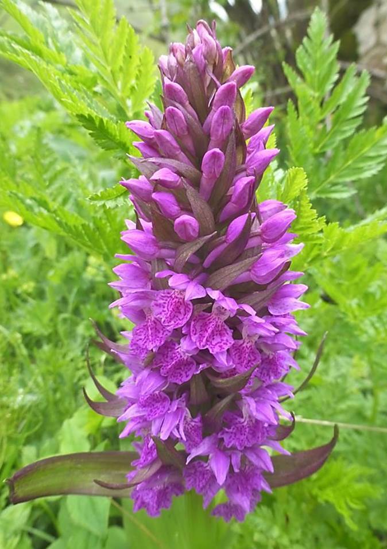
- In the real world, how wide is the purple-tinged leaf at pixel <71, 475> (millimetres)? Reply in plain English.
- Around 10 millimetres across.
- Looking at the picture, what's the actual width of the orchid (millimetres)? Reply in plain English.
- Somewhere near 44 millimetres.
- What length does the flower bud at pixel <211, 171> have (millimetres)? Reply in plain English.
- It measures roughly 11 millimetres.
- Please work out how wide the flower bud at pixel <211, 171> is. Answer in millimetres. Reply in plain English.
- Roughly 4 millimetres.
- Depth reading at the orchid (millimetres)? Reply in plain English.
- The orchid sits about 176 millimetres away.
